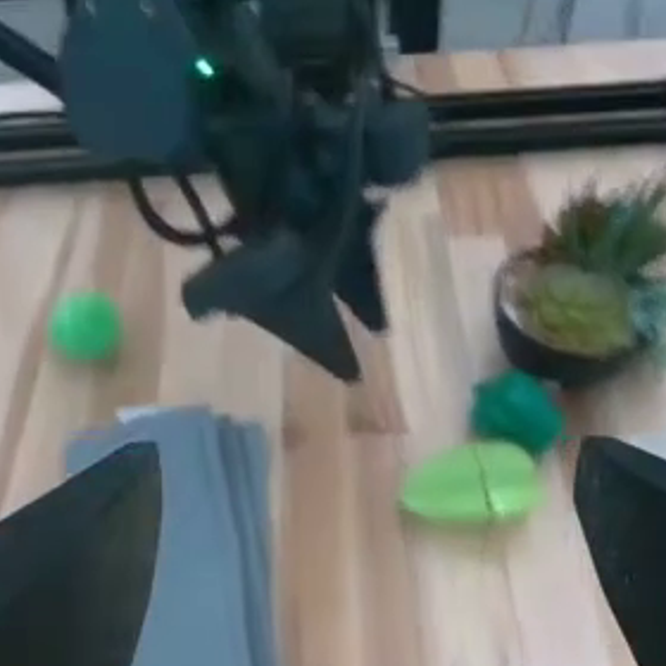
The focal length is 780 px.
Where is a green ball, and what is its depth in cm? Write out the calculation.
Position in the image: (86, 331)
Edges: (48, 327), (122, 327)
Size in the image = 122 − 48 = 74 px
Actual size ≈ 5.1 cm
Depth = focal length × actual size / size in the image = 780 × 5.1 / 74 = 53.8 cm
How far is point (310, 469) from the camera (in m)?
0.492
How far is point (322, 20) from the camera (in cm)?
33.4
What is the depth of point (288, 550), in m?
0.458
